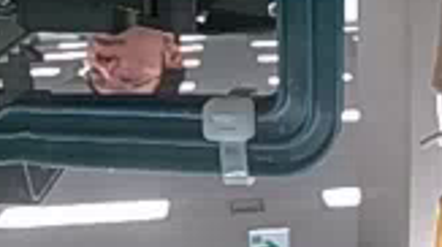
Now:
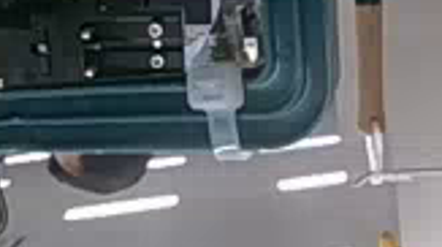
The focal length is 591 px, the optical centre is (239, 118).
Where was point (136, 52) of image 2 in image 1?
out of view
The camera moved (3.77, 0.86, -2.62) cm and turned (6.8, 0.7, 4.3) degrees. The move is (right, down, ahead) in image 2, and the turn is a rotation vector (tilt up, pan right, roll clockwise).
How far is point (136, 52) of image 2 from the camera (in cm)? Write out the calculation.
In image 1: out of view, so can't triangulate
Depth ~ 22.0 cm
